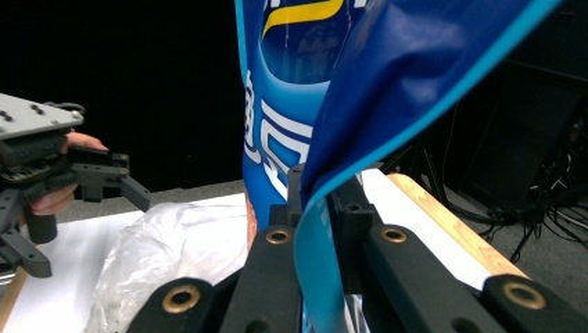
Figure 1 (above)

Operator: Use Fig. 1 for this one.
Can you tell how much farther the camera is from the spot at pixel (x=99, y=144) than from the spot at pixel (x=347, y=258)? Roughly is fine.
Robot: Approx. 23 cm
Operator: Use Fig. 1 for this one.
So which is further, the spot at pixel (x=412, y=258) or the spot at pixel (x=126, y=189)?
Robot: The spot at pixel (x=126, y=189)
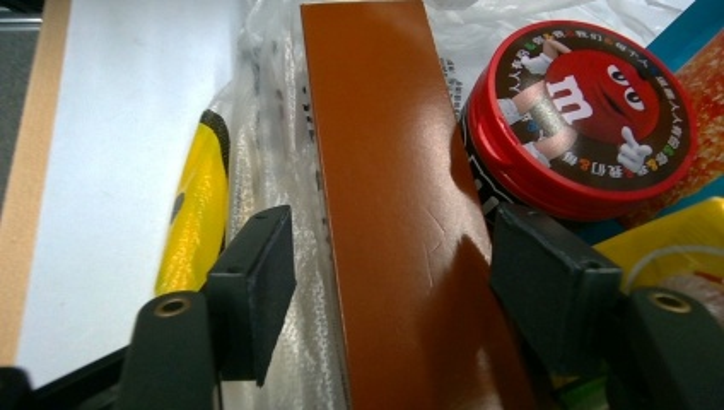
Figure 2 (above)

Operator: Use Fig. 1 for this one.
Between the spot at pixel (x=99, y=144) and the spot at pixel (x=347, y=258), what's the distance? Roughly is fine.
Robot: Approx. 32 cm
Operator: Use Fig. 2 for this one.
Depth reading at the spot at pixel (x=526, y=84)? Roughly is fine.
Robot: Approx. 11 cm
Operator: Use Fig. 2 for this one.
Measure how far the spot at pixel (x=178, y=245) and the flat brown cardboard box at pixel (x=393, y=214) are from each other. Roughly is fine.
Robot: Approx. 7 cm
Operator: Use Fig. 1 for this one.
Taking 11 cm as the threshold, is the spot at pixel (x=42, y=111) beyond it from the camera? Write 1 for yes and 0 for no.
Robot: 1
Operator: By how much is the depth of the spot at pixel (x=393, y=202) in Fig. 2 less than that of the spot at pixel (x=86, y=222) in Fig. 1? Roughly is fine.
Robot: 29 cm
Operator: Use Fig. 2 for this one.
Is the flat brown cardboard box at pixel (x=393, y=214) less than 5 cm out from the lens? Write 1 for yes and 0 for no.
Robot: 0
